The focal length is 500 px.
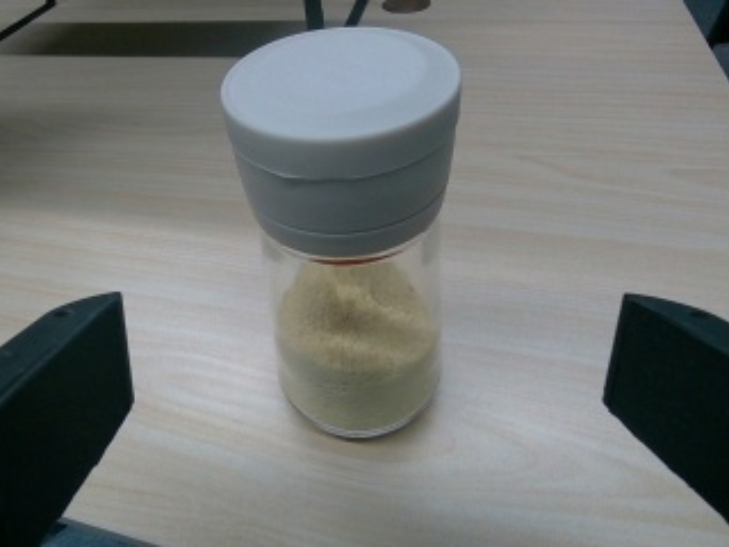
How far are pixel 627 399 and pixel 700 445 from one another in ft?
0.046

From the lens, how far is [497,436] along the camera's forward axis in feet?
0.636

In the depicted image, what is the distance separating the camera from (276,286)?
0.151 meters

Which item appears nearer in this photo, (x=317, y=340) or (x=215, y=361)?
(x=317, y=340)

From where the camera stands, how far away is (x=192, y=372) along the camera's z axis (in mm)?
216

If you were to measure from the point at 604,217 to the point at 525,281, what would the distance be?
0.219ft

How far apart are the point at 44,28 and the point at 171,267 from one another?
45.8cm

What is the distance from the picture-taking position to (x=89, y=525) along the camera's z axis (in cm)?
17.2

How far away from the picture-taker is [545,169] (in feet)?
0.998

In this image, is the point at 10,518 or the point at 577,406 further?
the point at 577,406

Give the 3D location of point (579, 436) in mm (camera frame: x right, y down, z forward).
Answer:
(80, 61, 193)

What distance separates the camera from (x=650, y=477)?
183 mm

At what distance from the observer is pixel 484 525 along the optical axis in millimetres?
172

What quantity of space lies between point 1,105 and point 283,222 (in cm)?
43.2

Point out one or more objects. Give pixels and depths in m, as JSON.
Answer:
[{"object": "grey lid", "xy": [347, 229], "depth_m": 0.117}, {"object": "table", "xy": [577, 283], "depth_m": 0.244}]

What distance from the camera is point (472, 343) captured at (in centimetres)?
22.3

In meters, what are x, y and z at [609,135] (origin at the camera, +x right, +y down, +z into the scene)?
(0.153, -0.087, 0.325)

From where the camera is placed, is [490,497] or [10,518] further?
[490,497]
